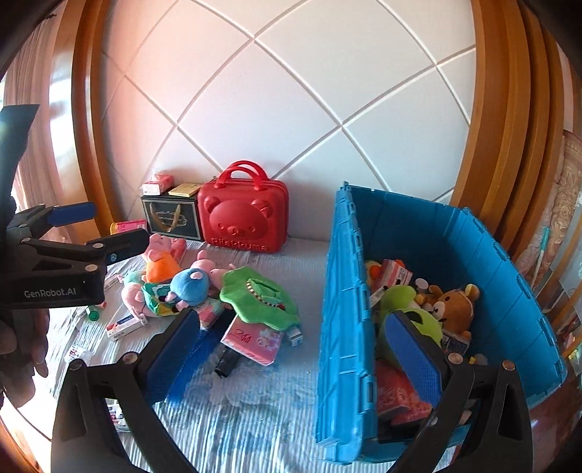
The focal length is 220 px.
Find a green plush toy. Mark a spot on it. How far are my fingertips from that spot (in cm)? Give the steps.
Where the fingertips would meet: pixel (292, 308), depth ~ 12.9 cm
Green plush toy: pixel (257, 299), depth ~ 50.0 cm
Ahead = object depth - fingertip depth = 50.0 - 12.9 = 37.1 cm
Right of the fingertips ~ -7.6 cm
Down from the fingertips ~ 8.4 cm
Distance = sqrt(ahead**2 + right**2 + down**2) = sqrt(37.1**2 + (-7.6)**2 + 8.4**2) = 38.8 cm
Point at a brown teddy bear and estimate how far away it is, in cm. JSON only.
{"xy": [453, 306], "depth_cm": 40.9}
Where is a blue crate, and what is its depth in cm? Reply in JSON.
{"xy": [445, 247], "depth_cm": 58.4}
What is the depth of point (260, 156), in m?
0.735
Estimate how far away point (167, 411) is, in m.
0.332
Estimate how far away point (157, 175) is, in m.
0.732
